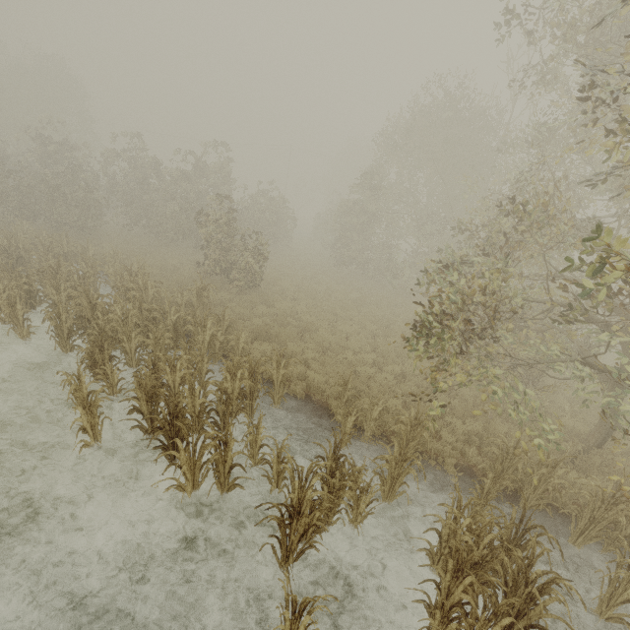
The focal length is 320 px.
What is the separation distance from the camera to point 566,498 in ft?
22.0

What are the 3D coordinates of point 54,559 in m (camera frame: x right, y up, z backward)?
(-3.94, -3.70, -4.77)

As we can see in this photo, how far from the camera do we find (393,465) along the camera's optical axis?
5977mm

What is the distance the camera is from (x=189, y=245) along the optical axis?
79.7 ft

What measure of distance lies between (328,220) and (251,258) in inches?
626

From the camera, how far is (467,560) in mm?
3953

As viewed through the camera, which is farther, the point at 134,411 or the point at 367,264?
the point at 367,264

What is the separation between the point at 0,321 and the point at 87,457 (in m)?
6.96

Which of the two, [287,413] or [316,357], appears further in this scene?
[316,357]

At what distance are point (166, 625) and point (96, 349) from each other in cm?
606

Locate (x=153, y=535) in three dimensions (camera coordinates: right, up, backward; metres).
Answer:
(-2.71, -3.70, -5.27)

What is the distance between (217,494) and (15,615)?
287 cm

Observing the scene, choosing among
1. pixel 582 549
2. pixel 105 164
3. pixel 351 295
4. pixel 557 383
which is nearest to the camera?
pixel 582 549

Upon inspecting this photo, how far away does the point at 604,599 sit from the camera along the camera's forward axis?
4.70 m

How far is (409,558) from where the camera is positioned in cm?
550

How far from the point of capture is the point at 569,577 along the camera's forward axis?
557 cm

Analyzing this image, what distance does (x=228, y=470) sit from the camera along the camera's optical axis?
18.5 ft

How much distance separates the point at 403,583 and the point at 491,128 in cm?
2193

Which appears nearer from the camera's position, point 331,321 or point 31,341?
point 31,341

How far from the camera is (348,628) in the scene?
177 inches

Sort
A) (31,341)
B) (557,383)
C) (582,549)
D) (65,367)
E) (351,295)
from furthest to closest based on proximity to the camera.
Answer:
(351,295) > (557,383) > (31,341) > (65,367) > (582,549)

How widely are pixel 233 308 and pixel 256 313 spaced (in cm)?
96

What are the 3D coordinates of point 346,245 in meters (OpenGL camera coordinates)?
(2.20, 4.92, -22.33)
